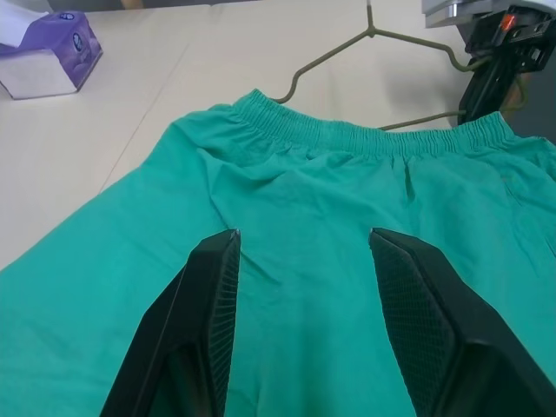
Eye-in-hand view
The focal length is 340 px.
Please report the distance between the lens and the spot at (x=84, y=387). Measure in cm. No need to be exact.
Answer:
Depth: 19 centimeters.
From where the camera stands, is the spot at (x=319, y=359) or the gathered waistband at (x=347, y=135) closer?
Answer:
Looks like the spot at (x=319, y=359).
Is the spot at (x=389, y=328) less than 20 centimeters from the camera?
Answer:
yes
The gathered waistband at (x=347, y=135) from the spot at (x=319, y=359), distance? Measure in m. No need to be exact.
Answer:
That's roughly 0.19 meters.
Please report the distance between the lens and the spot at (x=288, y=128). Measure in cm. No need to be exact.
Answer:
It's about 31 centimeters away.
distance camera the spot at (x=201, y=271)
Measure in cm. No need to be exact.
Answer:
Maybe 7 centimeters.
